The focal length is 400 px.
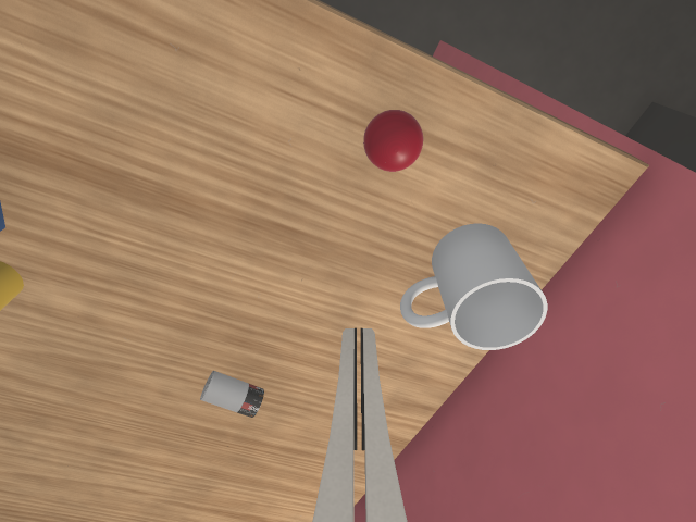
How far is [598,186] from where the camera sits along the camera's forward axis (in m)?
0.335

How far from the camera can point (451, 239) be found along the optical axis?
0.348 m

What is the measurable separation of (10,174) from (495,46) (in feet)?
3.709

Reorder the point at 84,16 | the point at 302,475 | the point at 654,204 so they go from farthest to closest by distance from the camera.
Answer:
the point at 302,475 → the point at 654,204 → the point at 84,16

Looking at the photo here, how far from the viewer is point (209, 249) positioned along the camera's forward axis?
0.366 metres

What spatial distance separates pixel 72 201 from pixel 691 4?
144.3 centimetres

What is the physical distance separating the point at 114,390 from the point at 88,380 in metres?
0.030

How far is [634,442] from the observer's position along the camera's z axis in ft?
0.893

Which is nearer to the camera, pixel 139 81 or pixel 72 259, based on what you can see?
pixel 139 81

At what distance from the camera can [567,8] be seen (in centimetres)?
103.8

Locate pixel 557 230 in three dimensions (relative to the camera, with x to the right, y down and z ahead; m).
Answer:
(0.185, -0.027, 0.357)

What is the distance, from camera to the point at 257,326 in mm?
419

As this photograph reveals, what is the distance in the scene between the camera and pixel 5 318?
0.410m

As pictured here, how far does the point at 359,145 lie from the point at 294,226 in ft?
0.299

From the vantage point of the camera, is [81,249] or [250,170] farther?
[81,249]

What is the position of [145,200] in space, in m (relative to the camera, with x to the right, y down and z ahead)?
(-0.170, -0.051, 0.339)

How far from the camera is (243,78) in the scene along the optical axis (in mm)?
287
